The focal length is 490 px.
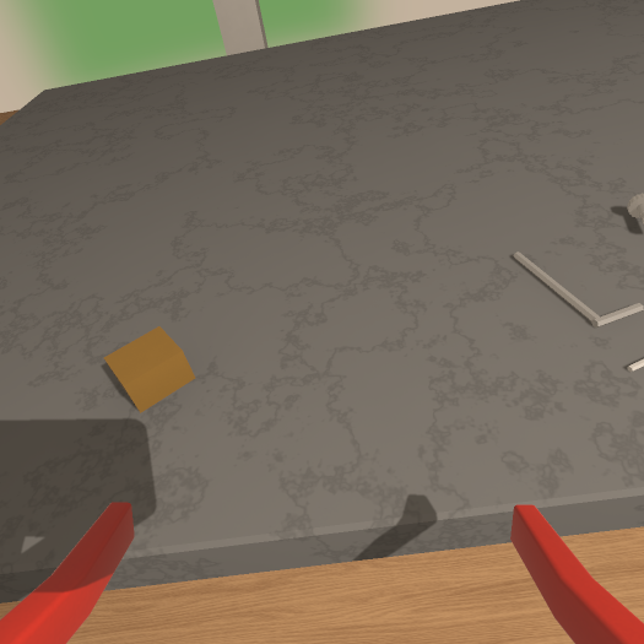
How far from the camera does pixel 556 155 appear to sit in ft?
1.23

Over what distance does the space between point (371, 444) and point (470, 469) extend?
0.04 m

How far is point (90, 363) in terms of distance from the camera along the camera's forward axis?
0.908ft

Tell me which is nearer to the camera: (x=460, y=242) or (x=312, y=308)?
(x=312, y=308)

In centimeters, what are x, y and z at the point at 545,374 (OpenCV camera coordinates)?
(10.0, 2.4, 22.2)

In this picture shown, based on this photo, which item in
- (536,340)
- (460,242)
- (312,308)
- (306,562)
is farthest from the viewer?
(460,242)

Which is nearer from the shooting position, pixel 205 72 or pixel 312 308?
pixel 312 308

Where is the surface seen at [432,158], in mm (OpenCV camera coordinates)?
(90, -132, 403)

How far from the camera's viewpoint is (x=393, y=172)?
1.298ft

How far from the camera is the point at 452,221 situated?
0.33m

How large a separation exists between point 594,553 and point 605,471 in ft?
3.27

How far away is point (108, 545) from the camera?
123mm

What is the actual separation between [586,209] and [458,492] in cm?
22.0

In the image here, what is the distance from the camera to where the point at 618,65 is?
494mm

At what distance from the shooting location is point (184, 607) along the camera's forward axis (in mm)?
1026

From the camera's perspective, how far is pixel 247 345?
268mm

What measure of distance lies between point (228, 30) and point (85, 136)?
1.63m
